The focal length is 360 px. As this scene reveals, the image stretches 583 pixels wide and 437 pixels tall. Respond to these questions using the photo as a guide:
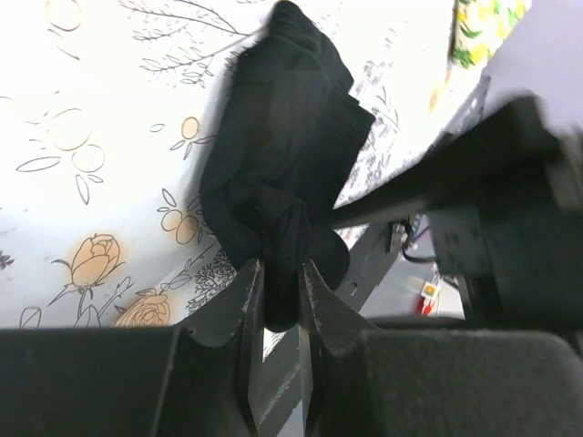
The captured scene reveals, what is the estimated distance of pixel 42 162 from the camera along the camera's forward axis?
0.097m

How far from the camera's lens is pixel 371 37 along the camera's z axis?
0.741 feet

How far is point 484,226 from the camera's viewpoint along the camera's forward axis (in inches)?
5.99

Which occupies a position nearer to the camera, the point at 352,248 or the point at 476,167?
the point at 476,167

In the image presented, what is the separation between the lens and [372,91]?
25.2 centimetres

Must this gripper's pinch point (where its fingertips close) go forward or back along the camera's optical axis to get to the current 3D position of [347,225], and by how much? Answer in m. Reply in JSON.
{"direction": "forward", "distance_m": 0.037}

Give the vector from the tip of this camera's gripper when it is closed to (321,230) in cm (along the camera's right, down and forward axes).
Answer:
(1.8, -1.4, 1.4)

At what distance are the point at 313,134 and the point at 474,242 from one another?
8.8 cm

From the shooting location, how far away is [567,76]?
526 millimetres

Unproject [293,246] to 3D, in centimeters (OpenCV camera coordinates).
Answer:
(0.4, 0.9, 13.4)

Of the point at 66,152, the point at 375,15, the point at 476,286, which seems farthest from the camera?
the point at 375,15

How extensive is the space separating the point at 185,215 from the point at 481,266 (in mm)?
132

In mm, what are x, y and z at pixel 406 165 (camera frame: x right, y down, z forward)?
(130, -60, 379)

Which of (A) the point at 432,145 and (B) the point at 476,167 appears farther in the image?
(A) the point at 432,145

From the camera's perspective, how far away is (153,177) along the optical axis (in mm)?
128

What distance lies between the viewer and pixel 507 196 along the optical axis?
13.7cm

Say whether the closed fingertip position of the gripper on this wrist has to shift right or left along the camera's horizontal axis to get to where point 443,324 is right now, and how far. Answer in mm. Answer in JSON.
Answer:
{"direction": "right", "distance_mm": 68}

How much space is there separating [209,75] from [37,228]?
78mm

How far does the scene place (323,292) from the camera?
4.02 inches

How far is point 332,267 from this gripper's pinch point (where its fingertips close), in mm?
30

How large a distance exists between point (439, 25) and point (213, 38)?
0.919ft

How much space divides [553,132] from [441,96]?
316 mm

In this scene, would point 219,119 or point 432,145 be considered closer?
point 219,119

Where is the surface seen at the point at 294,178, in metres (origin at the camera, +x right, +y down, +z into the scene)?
(0.005, -0.019, 0.161)

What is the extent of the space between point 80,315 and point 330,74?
0.492ft

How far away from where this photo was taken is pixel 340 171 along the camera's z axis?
17.8 centimetres

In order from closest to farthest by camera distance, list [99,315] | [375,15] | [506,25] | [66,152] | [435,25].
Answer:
[66,152]
[99,315]
[375,15]
[435,25]
[506,25]
